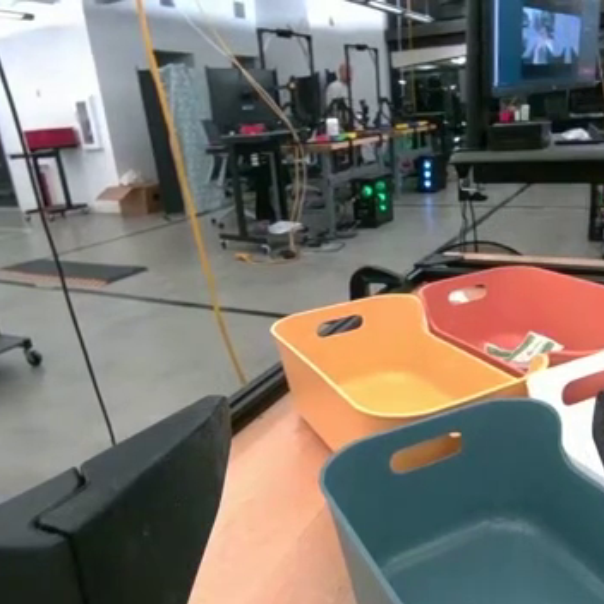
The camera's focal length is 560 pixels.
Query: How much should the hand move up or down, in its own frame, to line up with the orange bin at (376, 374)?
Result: Move the gripper 0.185 meters down.
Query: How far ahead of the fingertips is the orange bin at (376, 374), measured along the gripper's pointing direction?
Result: I'd say 0.394 meters.
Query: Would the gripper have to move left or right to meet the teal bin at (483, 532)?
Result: Right.
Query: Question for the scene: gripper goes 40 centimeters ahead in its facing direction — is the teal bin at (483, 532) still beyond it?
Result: No
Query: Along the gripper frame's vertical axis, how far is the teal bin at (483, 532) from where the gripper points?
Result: Shift 0.185 meters down.
